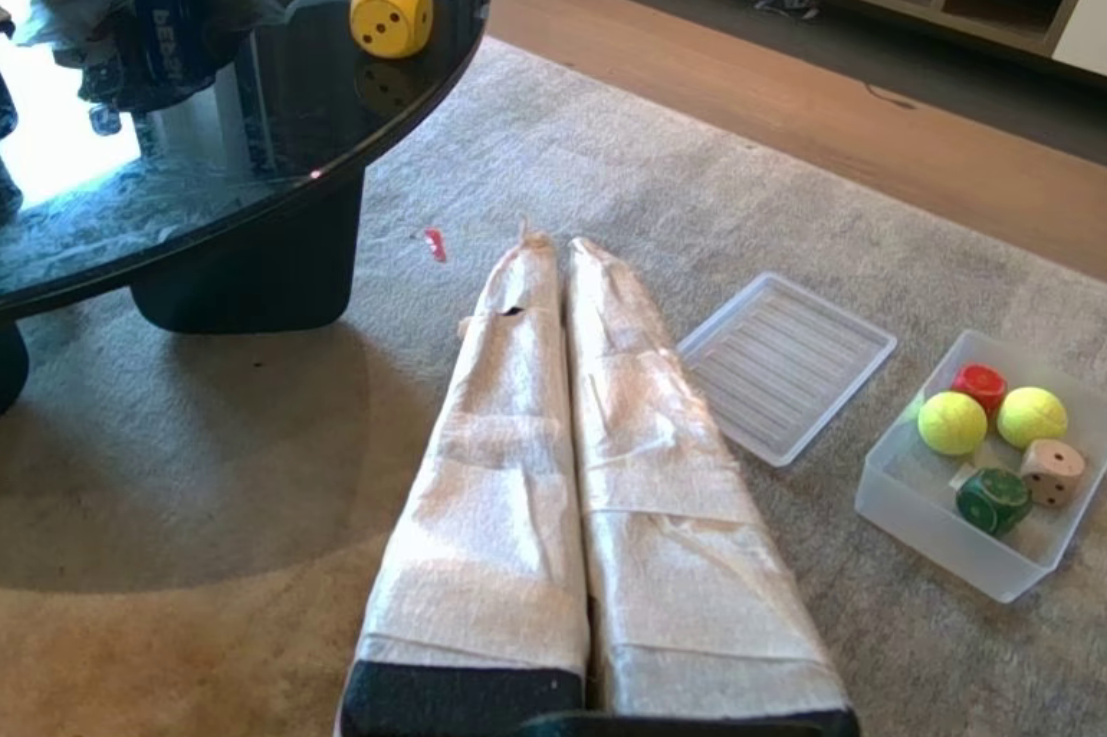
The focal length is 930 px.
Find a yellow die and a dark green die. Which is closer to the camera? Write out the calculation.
Yellow die: at (388, 7), depth ≈ 68.5 cm
Dark green die: at (995, 496), depth ≈ 89.6 cm
Comparison: 68.5 < 89.6
Closer to the camera: yellow die
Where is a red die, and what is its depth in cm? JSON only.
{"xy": [982, 385], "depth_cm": 100.5}
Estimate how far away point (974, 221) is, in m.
1.317
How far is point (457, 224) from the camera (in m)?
1.284
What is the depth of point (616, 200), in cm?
133.0
